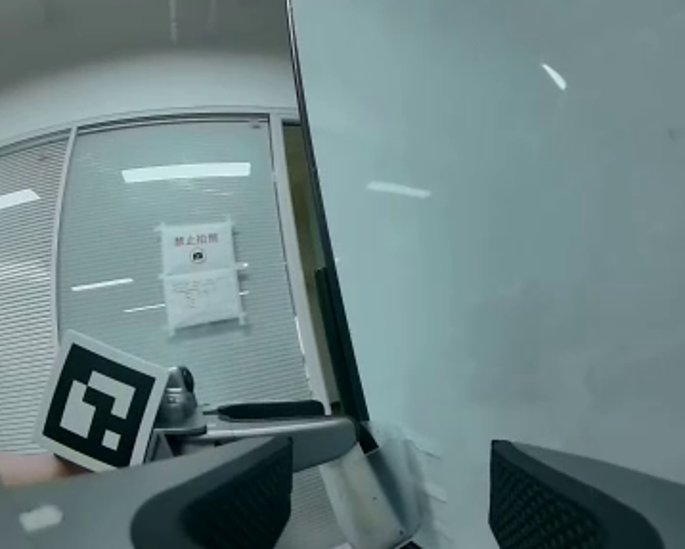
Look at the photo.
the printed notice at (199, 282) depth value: 4 ft
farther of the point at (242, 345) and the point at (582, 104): The point at (242, 345)
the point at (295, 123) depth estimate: 5 ft
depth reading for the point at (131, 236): 4 ft
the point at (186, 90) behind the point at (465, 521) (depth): 4 ft
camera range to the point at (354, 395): 1 ft
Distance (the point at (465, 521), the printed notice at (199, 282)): 4 ft
